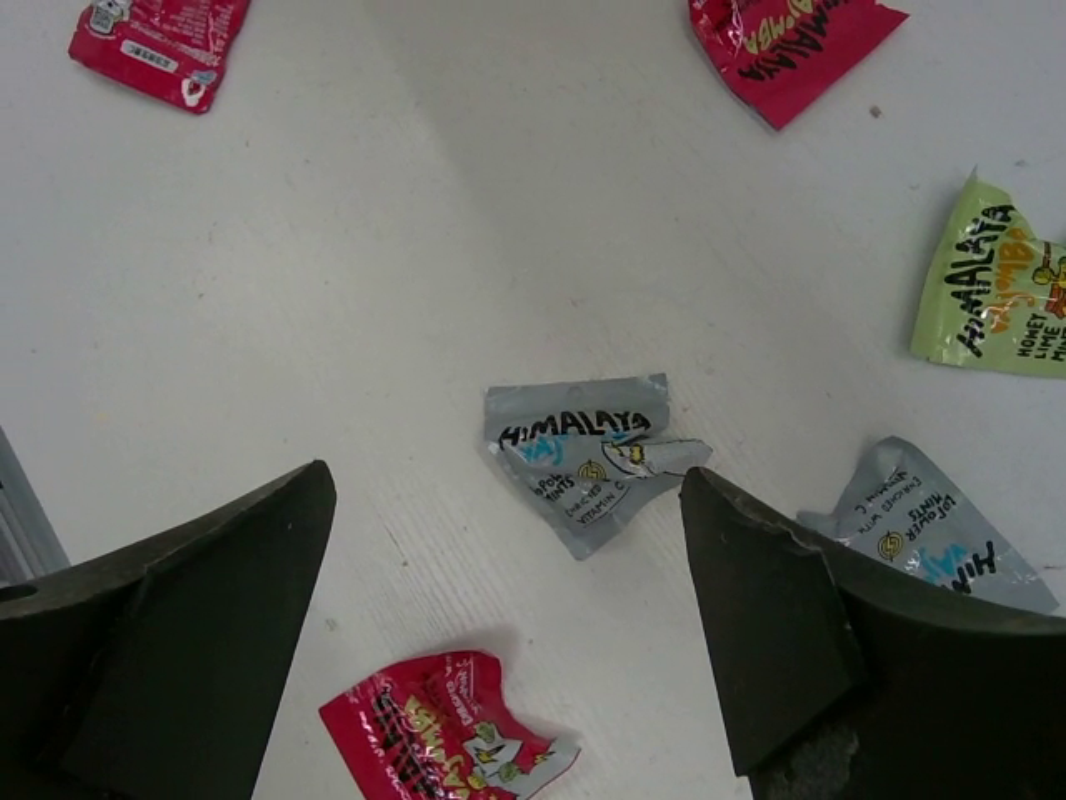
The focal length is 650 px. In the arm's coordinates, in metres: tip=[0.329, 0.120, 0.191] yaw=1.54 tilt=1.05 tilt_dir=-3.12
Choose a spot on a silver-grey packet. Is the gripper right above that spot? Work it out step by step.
Silver-grey packet: at (583, 449)
Going straight down, the gripper lands at: (548, 501)
Gap right in the image ≈ 0.016 m
Gap up in the image ≈ 0.023 m
Image right, in the arm's axes = (cos(yaw), sin(yaw)) = (cos(1.54), sin(1.54)) = (0.031, 1.000)
Image up, in the arm's axes = (-sin(yaw), cos(yaw)) = (-1.000, 0.031)
Move = gap right × image right + gap up × image up = 0.016 × (0.031, 1.000) + 0.023 × (-1.000, 0.031) = (-0.023, 0.017) m
Target = tip + move = (0.329, 0.120) + (-0.023, 0.017) = (0.306, 0.137) m
Length of the move = √((-0.023)² + 0.017²) = 0.029 m
Lined up (within 0.02 m)? 0.029 ≥ 0.02, so no
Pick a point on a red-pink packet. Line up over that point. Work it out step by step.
Red-pink packet: at (164, 49)
Going straight down, the gripper lands at: (548, 501)
Gap right in the image ≈ -0.220 m
Gap up in the image ≈ 0.250 m
Image right, in the arm's axes = (cos(yaw), sin(yaw)) = (cos(1.54), sin(1.54)) = (0.031, 1.000)
Image up, in the arm's axes = (-sin(yaw), cos(yaw)) = (-1.000, 0.031)
Move = gap right × image right + gap up × image up = -0.220 × (0.031, 1.000) + 0.250 × (-1.000, 0.031) = (-0.257, -0.212) m
Target = tip + move = (0.329, 0.120) + (-0.257, -0.212) = (0.072, -0.092) m
Length of the move = √((-0.257)² + (-0.212)²) = 0.333 m
Already lined up (within 0.02 m)? 0.333 ≥ 0.02, so no
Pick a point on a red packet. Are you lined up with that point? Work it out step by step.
Red packet: at (778, 50)
Going straight down, the gripper lands at: (548, 501)
Gap right in the image ≈ 0.117 m
Gap up in the image ≈ 0.231 m
Image right, in the arm's axes = (cos(yaw), sin(yaw)) = (cos(1.54), sin(1.54)) = (0.031, 1.000)
Image up, in the arm's axes = (-sin(yaw), cos(yaw)) = (-1.000, 0.031)
Move = gap right × image right + gap up × image up = 0.117 × (0.031, 1.000) + 0.231 × (-1.000, 0.031) = (-0.227, 0.124) m
Target = tip + move = (0.329, 0.120) + (-0.227, 0.124) = (0.102, 0.244) m
Length of the move = √((-0.227)² + 0.124²) = 0.259 m
Lined up (within 0.02 m)? 0.259 ≥ 0.02, so no
